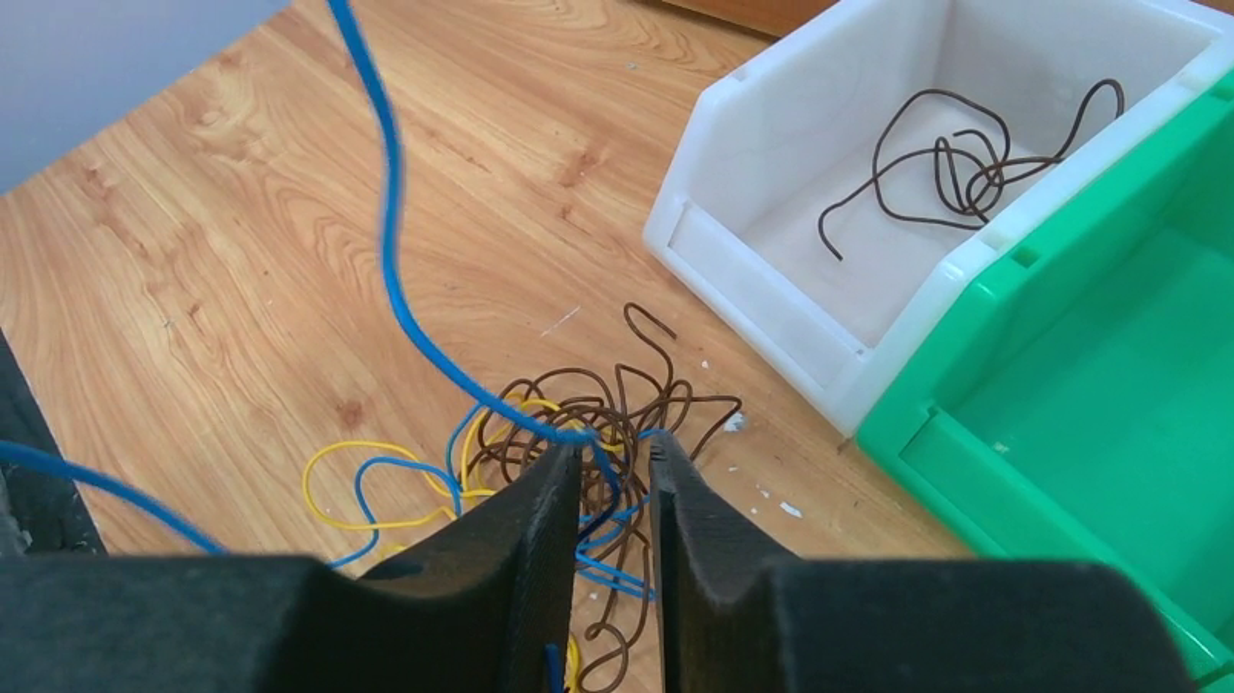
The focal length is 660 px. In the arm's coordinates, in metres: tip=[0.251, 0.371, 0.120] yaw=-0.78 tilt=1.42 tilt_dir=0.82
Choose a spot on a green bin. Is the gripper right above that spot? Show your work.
Green bin: at (1081, 422)
Spot straight below the gripper: (679, 570)
Error right in the image ≈ 0.149 m
Error up in the image ≈ 0.046 m
Image right, in the arm's axes = (cos(yaw), sin(yaw)) = (cos(-0.78), sin(-0.78)) = (0.711, -0.703)
Image up, in the arm's axes = (-sin(yaw), cos(yaw)) = (0.703, 0.711)
Move = error right * image right + error up * image up = 0.149 * (0.711, -0.703) + 0.046 * (0.703, 0.711) = (0.138, -0.072) m
New position = tip + move = (0.251, 0.371) + (0.138, -0.072) = (0.389, 0.299) m
Distance to move = sqrt(0.138^2 + (-0.072)^2) = 0.156 m
Lined up (within 0.02 m)? 0.156 >= 0.02, so no
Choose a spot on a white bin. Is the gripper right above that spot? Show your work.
White bin: at (991, 37)
Spot straight below the gripper: (679, 570)
Error right in the image ≈ 0.145 m
Error up in the image ≈ 0.203 m
Image right, in the arm's axes = (cos(yaw), sin(yaw)) = (cos(-0.78), sin(-0.78)) = (0.711, -0.703)
Image up, in the arm's axes = (-sin(yaw), cos(yaw)) = (0.703, 0.711)
Move = error right * image right + error up * image up = 0.145 * (0.711, -0.703) + 0.203 * (0.703, 0.711) = (0.246, 0.042) m
New position = tip + move = (0.251, 0.371) + (0.246, 0.042) = (0.497, 0.413) m
Distance to move = sqrt(0.246^2 + 0.042^2) = 0.250 m
Lined up (within 0.02 m)? 0.250 >= 0.02, so no
